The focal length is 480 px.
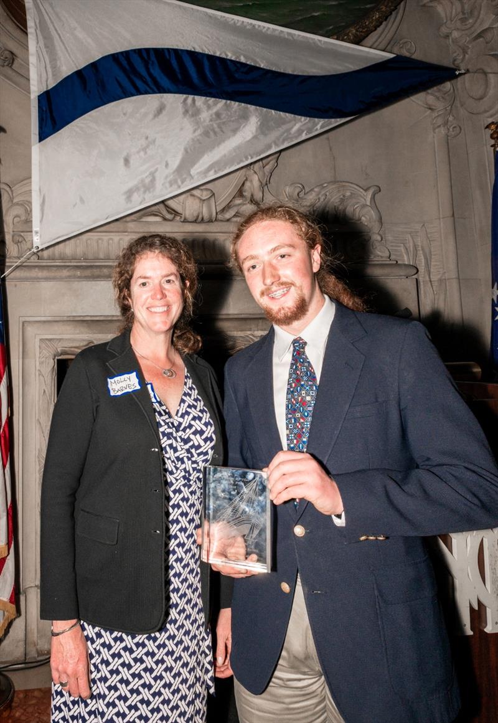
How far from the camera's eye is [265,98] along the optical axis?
4004 mm

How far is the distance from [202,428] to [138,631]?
770mm

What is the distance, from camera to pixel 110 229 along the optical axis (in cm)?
427

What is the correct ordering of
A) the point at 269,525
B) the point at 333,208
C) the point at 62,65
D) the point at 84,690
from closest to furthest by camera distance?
the point at 269,525 → the point at 84,690 → the point at 62,65 → the point at 333,208

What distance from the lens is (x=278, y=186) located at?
4590 mm

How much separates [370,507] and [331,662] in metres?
0.52

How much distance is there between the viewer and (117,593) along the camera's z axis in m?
1.74

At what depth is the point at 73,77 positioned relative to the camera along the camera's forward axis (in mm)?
3654

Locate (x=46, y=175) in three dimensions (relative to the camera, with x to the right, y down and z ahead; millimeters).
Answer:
(-1509, -1381, 3580)

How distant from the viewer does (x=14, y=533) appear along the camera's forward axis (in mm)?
3850

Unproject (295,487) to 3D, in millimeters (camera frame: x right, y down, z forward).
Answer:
(123, 331, 1261)

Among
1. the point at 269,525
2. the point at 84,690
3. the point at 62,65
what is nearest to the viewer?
the point at 269,525

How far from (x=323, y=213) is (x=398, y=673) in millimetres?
3974

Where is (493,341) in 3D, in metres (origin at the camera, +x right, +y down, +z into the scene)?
(2.16, -0.18, 4.26)

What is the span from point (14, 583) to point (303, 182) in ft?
13.9

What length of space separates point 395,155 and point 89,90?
2864 mm

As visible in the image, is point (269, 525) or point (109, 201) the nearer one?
point (269, 525)

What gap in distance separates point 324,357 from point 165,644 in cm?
123

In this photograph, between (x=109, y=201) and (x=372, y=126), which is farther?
(x=372, y=126)

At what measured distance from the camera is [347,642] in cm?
138

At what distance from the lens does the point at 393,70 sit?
4.20 meters

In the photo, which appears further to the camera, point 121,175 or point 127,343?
point 121,175

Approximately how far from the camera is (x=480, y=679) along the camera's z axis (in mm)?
2326
